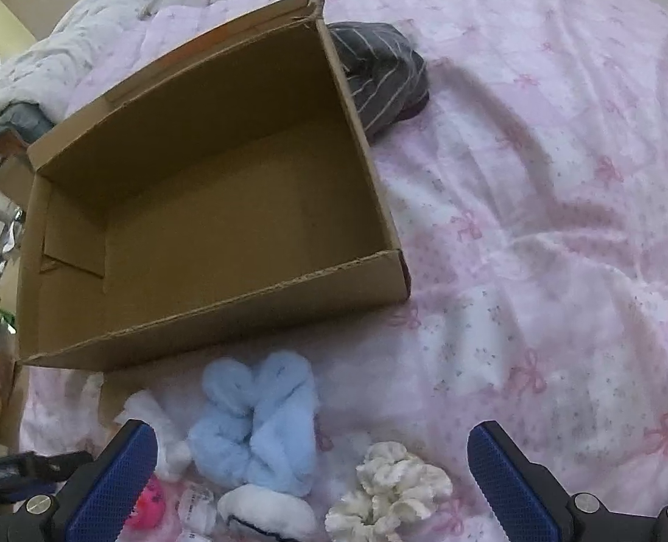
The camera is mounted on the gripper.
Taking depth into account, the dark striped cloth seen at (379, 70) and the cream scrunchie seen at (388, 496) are 31.0 cm apart.
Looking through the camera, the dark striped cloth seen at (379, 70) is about 28.8 cm away.
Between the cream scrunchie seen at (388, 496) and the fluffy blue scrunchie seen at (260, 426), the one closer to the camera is the cream scrunchie.
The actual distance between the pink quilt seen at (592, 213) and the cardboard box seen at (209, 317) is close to 24.9 cm.
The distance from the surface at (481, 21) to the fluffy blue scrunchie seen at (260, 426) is 49.4 cm.
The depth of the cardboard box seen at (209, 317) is 18.1 cm.
